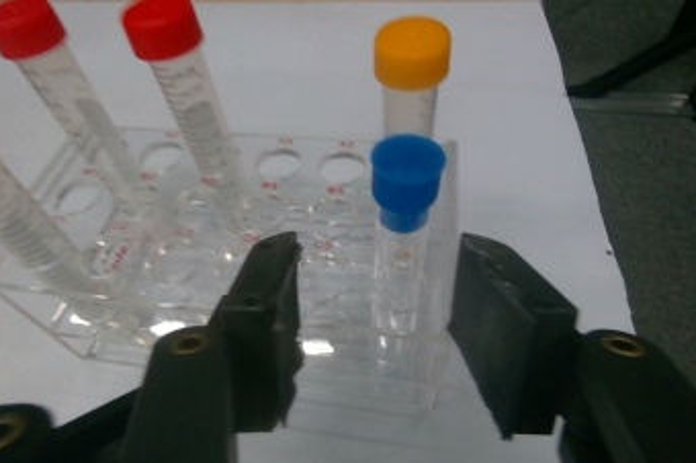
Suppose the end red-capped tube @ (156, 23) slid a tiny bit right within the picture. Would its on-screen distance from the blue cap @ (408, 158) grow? No.
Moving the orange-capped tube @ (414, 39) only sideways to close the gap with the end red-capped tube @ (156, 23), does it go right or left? Left.
